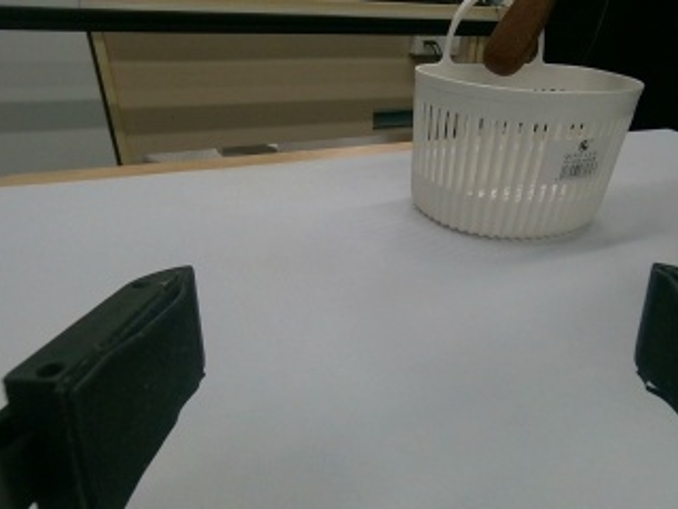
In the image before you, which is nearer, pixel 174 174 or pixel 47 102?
pixel 174 174

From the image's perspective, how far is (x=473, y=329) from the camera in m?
0.23

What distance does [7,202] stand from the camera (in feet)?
1.17

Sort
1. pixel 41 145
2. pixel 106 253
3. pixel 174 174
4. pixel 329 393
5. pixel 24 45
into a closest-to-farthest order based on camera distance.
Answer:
1. pixel 329 393
2. pixel 106 253
3. pixel 174 174
4. pixel 24 45
5. pixel 41 145

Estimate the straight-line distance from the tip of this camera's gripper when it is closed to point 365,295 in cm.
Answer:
14.3

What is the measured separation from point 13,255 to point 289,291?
0.568 ft

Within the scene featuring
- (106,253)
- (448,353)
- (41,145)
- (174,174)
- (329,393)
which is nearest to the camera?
(329,393)

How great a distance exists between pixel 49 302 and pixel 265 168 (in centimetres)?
22.8

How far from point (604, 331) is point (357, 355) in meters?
0.13

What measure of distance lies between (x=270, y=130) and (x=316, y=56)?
268 mm

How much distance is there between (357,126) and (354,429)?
1485mm

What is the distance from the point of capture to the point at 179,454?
16.8 centimetres

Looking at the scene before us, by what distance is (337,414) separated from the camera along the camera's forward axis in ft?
0.60

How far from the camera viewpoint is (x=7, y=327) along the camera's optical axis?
9.08 inches

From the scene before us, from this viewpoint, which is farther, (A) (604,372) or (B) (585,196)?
(B) (585,196)

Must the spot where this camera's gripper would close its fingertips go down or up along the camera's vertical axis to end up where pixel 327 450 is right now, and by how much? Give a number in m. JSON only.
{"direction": "down", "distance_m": 0.064}

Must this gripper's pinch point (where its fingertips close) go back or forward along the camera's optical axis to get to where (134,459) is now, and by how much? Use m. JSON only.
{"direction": "back", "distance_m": 0.042}

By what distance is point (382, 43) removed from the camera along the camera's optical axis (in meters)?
1.45

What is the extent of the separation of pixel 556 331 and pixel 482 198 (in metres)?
0.11

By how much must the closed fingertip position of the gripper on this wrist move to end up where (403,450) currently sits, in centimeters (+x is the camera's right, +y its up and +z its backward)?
(0.7, -6.5, -5.6)

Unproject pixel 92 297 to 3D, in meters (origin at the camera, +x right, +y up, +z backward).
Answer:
(-0.131, -0.023, -0.253)

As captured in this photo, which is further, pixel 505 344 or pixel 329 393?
pixel 505 344

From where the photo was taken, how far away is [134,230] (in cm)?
32.2

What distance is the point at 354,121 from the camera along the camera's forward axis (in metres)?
1.56

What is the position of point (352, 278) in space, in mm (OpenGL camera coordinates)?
(9, -14, -271)

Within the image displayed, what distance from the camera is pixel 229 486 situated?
0.16 m

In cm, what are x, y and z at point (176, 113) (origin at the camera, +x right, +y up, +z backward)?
(-46.3, 40.5, -135.1)
